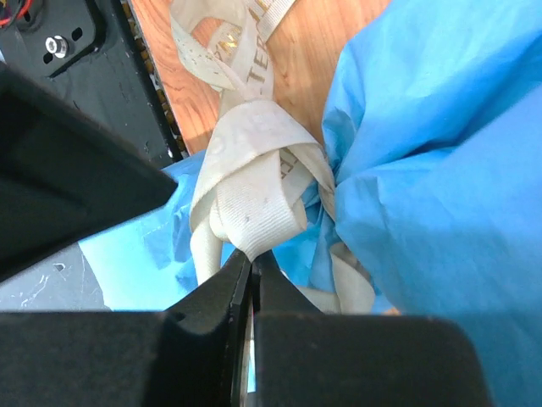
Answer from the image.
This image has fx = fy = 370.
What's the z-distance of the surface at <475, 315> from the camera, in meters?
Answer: 0.080 meters
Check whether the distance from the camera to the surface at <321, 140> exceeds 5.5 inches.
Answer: Yes
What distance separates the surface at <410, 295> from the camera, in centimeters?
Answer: 9.8 centimeters
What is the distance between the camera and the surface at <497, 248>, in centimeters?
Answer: 7.6 centimeters
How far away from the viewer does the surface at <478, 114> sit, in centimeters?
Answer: 11.3 centimeters
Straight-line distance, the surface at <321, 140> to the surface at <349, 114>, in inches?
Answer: 2.2 inches
